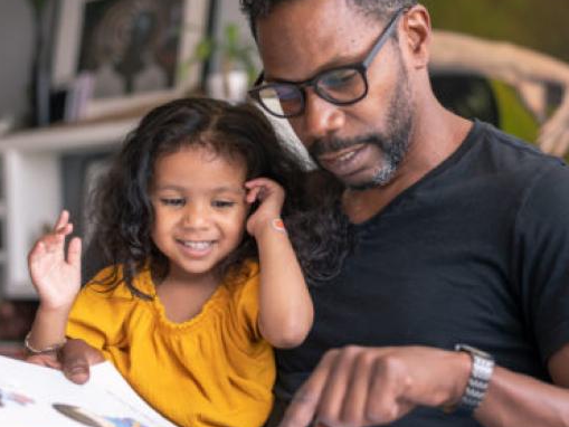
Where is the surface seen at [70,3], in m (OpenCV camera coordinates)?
(-1.04, -1.02, 4.25)

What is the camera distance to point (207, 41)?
3427mm

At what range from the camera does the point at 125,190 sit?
56.4 inches

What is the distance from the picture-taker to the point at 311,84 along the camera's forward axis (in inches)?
44.7

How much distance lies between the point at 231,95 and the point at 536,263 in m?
2.18

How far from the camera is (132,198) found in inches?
55.6

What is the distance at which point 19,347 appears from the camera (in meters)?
4.09

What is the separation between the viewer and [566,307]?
0.97 meters

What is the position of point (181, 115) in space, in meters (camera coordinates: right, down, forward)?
(-0.17, -0.16, 1.41)

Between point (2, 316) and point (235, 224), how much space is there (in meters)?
3.12

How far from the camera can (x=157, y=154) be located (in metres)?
1.40

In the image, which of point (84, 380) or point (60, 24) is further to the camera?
point (60, 24)

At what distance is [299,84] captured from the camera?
115cm

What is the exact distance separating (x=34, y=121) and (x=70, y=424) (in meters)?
3.81

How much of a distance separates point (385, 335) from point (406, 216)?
0.54ft

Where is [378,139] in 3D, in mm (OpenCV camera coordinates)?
(128, -101, 1177)

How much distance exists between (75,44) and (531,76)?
2.40 m

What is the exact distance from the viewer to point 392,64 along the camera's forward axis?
1.18 m

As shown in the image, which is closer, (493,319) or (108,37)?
(493,319)

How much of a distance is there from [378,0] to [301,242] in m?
0.37

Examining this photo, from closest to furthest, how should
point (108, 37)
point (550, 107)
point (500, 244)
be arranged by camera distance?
1. point (500, 244)
2. point (550, 107)
3. point (108, 37)

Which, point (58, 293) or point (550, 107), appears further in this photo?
point (550, 107)

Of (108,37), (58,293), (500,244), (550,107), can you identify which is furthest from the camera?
(108,37)
